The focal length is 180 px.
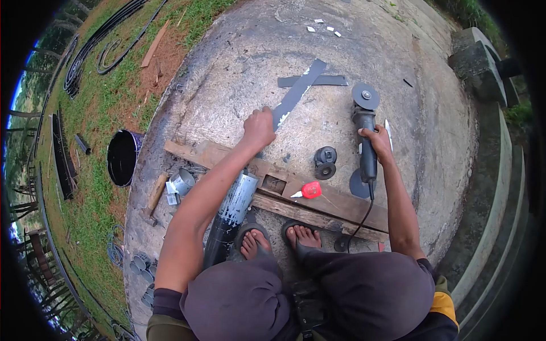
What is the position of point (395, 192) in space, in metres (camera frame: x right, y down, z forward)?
(0.288, 0.047, 0.335)

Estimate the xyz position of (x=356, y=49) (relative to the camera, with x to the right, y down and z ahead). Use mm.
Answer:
(299, -444, 457)

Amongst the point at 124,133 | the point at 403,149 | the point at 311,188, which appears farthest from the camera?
the point at 124,133

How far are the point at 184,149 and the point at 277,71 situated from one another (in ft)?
1.20

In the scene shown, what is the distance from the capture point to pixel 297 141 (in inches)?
19.69

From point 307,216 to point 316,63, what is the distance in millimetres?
470

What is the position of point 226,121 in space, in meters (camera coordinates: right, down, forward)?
(-0.139, -0.153, 0.494)

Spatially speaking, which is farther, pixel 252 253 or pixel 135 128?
pixel 135 128

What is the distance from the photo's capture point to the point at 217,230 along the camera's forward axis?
40.1 centimetres

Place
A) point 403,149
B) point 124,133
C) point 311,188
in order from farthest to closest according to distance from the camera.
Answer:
point 124,133
point 403,149
point 311,188

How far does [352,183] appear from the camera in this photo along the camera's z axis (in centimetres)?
50.4

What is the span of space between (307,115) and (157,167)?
0.51 meters

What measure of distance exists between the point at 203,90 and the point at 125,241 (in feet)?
2.23

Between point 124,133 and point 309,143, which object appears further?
point 124,133

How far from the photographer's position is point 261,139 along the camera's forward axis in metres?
0.38

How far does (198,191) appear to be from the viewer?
284mm

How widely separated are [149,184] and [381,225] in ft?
2.54

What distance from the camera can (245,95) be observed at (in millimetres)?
488

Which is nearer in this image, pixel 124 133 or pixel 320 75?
pixel 320 75

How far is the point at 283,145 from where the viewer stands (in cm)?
50.1

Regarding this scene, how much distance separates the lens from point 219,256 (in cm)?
40.9

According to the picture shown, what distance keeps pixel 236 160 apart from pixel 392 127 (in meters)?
0.52

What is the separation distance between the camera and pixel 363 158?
0.43 m
